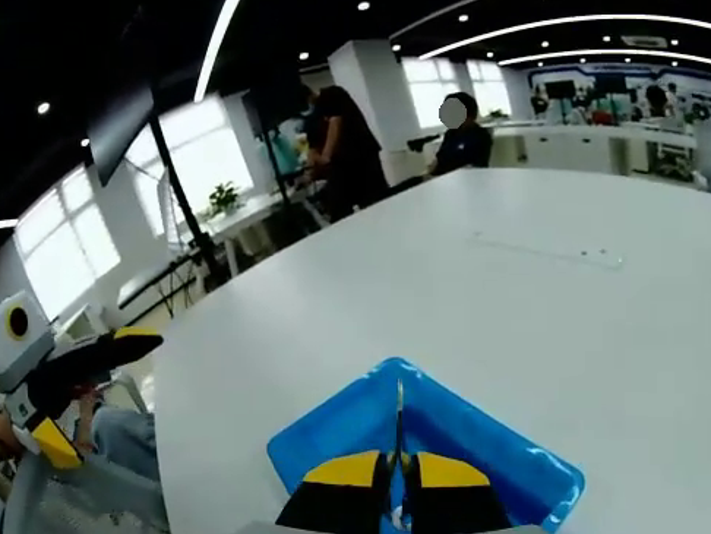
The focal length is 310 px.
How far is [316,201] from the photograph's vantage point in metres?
2.35

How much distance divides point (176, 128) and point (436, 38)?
13.202 ft

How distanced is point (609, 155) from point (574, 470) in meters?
2.48

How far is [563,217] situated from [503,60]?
22.453 feet

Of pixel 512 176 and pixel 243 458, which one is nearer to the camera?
pixel 243 458

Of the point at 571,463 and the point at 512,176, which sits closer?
the point at 571,463

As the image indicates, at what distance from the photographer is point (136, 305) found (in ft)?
11.39

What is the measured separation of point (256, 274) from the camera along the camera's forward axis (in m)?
0.72

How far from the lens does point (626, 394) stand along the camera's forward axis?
0.518 ft

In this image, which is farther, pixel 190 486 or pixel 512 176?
pixel 512 176

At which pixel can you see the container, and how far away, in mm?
(449,433), 189 mm

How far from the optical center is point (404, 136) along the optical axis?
3855 mm

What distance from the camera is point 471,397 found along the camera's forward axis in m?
0.23

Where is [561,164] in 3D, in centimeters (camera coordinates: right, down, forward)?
(159.1, -87.9, 197.7)

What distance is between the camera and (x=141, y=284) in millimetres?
729

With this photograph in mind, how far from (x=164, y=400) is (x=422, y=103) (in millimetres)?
5360

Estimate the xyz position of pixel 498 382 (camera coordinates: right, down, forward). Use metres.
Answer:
(0.120, 0.097, 0.229)

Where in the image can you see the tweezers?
(398, 433)

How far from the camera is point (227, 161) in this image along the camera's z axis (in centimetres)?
384.5
